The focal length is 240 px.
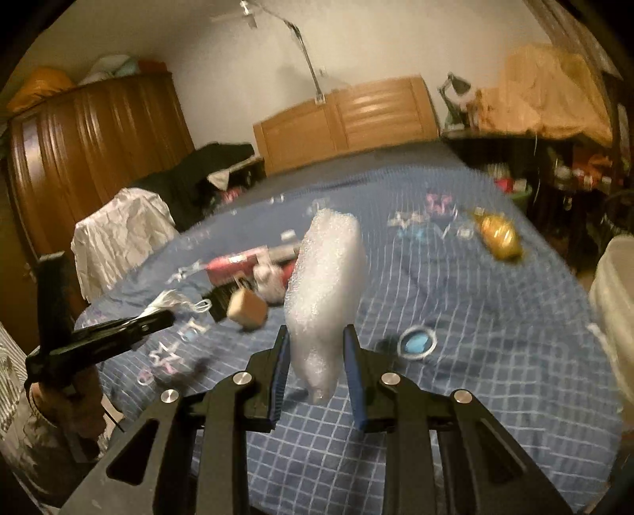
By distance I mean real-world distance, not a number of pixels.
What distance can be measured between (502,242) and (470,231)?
82mm

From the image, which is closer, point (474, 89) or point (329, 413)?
point (329, 413)

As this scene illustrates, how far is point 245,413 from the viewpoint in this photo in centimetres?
6.5

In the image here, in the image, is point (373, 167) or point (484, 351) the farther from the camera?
point (373, 167)

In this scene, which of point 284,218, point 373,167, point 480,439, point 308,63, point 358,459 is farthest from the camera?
point 308,63

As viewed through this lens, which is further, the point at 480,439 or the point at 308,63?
the point at 308,63

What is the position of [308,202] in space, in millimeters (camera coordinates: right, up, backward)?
(-28, 236, -824)

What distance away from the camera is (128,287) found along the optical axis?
683 millimetres

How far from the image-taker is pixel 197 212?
1.69 meters

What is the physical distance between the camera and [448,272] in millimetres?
263

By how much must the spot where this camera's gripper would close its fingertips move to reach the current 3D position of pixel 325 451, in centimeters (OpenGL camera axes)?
(0.5, -9.3, -1.0)

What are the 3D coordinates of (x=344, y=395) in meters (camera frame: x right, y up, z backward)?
(0.022, -0.098, -0.173)

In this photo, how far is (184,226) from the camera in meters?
1.57

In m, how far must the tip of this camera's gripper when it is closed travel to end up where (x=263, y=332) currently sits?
0.18

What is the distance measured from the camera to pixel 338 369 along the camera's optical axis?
122 mm

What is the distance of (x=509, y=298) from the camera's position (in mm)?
188

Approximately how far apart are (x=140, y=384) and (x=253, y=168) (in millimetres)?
1951

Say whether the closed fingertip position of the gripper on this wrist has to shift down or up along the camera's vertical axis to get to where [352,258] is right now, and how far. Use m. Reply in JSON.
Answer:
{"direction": "up", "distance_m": 0.043}

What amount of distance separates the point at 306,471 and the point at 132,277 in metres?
0.99

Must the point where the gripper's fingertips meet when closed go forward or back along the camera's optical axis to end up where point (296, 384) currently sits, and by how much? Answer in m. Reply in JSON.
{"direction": "forward", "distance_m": 0.073}

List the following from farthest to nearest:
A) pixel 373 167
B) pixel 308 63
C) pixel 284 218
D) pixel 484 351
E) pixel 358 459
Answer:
pixel 308 63, pixel 373 167, pixel 284 218, pixel 484 351, pixel 358 459

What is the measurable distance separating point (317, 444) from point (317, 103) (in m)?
2.05

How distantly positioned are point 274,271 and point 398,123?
169.4 cm

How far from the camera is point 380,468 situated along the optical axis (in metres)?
0.12

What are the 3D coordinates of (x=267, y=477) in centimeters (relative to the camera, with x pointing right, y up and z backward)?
(-3.7, -15.4, -13.0)

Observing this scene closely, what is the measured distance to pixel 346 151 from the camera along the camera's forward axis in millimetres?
1706

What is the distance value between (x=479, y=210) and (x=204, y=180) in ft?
6.11
